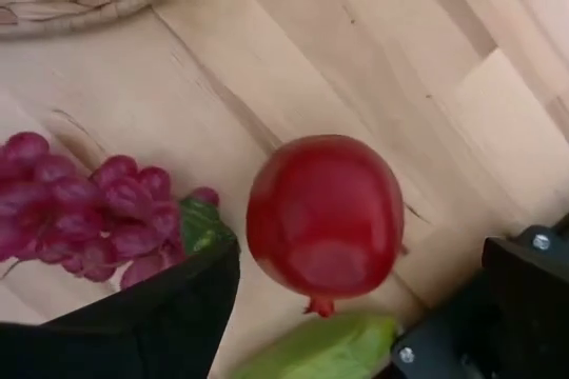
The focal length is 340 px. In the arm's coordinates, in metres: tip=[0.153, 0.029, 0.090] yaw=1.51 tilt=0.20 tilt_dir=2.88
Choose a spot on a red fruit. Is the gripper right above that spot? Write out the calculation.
Red fruit: pixel (325, 216)
Going straight down, the gripper lands at: (358, 226)
Offset right in the picture ≈ -0.012 m
Offset up in the picture ≈ 0.004 m
Picture right, in the arm's axes = (cos(yaw), sin(yaw)) = (cos(1.51), sin(1.51)) = (0.061, 0.998)
Picture up, in the arm's axes = (-sin(yaw), cos(yaw)) = (-0.998, 0.061)
Move = offset right · picture right + offset up · picture up = -0.012 · (0.061, 0.998) + 0.004 · (-0.998, 0.061) = (-0.005, -0.012) m
Target = tip + move = (0.153, 0.029) + (-0.005, -0.012) = (0.148, 0.017) m
Distance to move = √((-0.005)² + (-0.012)²) = 0.013 m
Lined up (within 0.02 m)? 0.013 < 0.02, so yes
